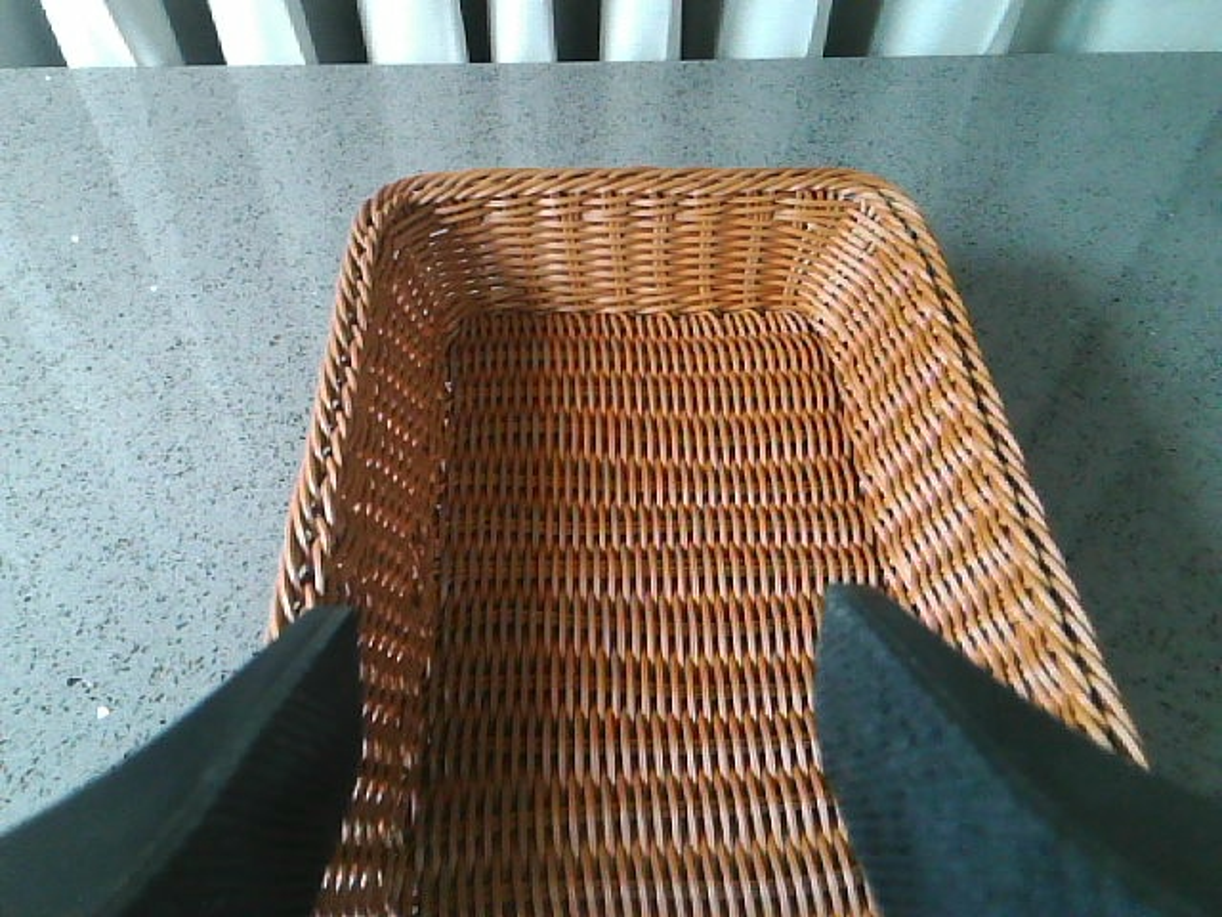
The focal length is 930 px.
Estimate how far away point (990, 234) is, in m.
0.501
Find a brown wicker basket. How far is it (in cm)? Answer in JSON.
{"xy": [634, 405], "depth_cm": 40.3}
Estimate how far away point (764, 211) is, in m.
0.421
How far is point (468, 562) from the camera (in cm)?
35.4
